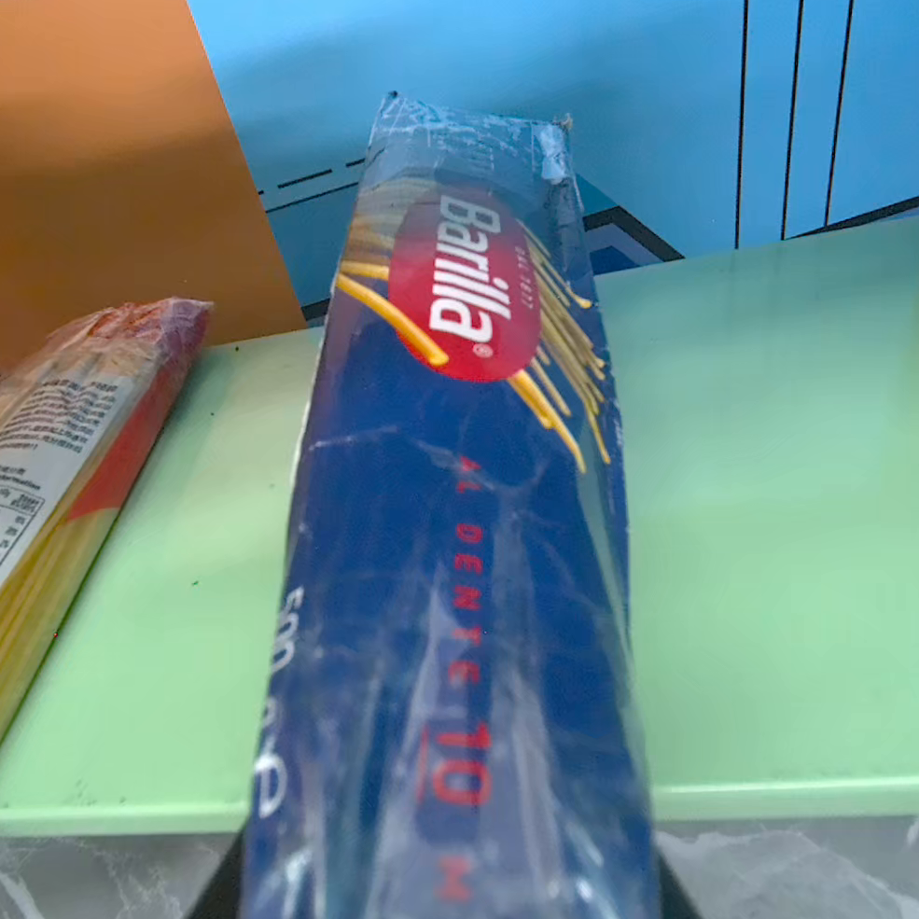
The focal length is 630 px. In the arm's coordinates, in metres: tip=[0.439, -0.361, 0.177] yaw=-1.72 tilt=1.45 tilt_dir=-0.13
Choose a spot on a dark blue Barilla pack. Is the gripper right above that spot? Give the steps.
Dark blue Barilla pack: pixel (397, 852)
Going straight down, the gripper lands at: (466, 874)
Offset right in the image ≈ 0.002 m
Offset up in the image ≈ -0.023 m (measured in the arm's xy plane; from this camera angle, the point appears above the landing spot)
Image right, in the arm's axes = (cos(yaw), sin(yaw)) = (cos(-1.72), sin(-1.72)) = (-0.149, -0.989)
Image up, in the arm's axes = (-sin(yaw), cos(yaw)) = (0.989, -0.149)
Move = offset right · image right + offset up · image up = 0.002 · (-0.149, -0.989) + (-0.023) · (0.989, -0.149) = (-0.023, 0.001) m
Target = tip + move = (0.439, -0.361) + (-0.023, 0.001) = (0.416, -0.360) m
Distance to move = √((-0.023)² + 0.001²) = 0.023 m
Lined up (within 0.02 m)? 0.023 ≥ 0.02, so no
